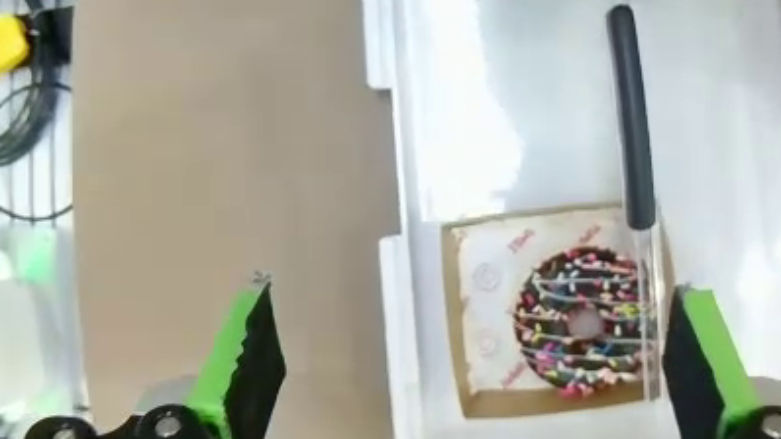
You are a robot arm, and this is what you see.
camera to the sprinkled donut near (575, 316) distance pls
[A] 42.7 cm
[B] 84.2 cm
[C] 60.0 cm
A
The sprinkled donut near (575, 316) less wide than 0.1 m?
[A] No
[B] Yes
B
